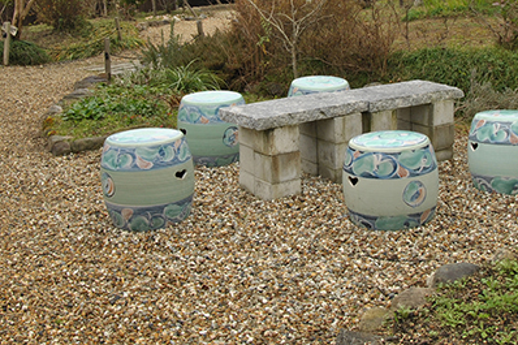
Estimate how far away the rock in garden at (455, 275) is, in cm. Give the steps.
Opposite edges: (428, 281), (479, 267)
Physical span ≈ 21.7 cm
Apparent span = √((479 - 428)² + (281 - 267)²) = 53 px
Focal length ≈ 700 px
Distance from the camera = focal length × physical span / apparent span = 700 × 21.7 / 53 = 286.6 cm
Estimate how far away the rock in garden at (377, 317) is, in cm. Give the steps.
Opposite edges: (385, 306), (361, 331)
Physical span ≈ 12.7 cm
Apparent span = √((385 - 361)² + (331 - 306)²) = 35 px
Distance from the camera = focal length × physical span / apparent span = 700 × 12.7 / 35 = 254.0 cm
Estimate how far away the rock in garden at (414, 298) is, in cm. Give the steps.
Opposite edges: (391, 308), (433, 291)
Physical span ≈ 17.7 cm
Apparent span = √((433 - 391)² + (308 - 291)²) = 45 px
Distance from the camera = focal length × physical span / apparent span = 700 × 17.7 / 45 = 275.3 cm
